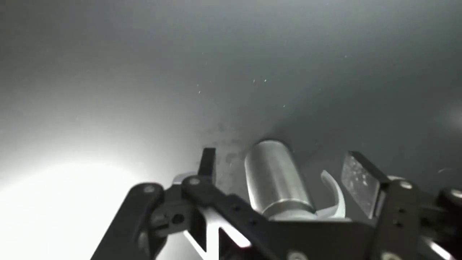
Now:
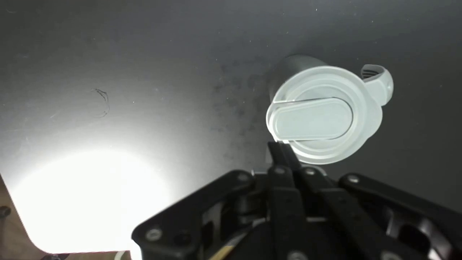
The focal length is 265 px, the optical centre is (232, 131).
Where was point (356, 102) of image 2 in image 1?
hidden
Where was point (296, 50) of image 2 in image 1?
[268, 135]
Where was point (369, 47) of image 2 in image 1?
[326, 135]
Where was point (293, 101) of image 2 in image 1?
hidden
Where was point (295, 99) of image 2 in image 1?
hidden
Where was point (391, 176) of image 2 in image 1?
hidden
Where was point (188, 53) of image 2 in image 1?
[172, 134]
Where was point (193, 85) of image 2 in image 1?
[176, 160]
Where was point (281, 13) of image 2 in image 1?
[256, 106]
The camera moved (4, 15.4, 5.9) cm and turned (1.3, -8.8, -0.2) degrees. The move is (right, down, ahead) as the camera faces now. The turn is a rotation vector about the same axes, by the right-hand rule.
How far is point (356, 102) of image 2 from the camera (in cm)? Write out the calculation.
Same point in image 1: hidden, so can't triangulate
Estimated depth ≈ 22.0 cm
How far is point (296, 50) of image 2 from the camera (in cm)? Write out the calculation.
Same point in image 1: (268, 135)
Lens distortion: small
With the camera's turn undone = (268, 135) rotated by (-1.3, 8.8, 0.2) degrees = (311, 141)
Shift in y = 141 − 50 = 91 px
Pixels from centre = 141 − 131 = 10 px
Depth = (focal length × move down − pixels from centre × move ahead) / shift = (265 × 15.4 − 10 × 5.9) / 91 = (4081 − 59) / 91 = 4022 / 91 = 44.2 cm
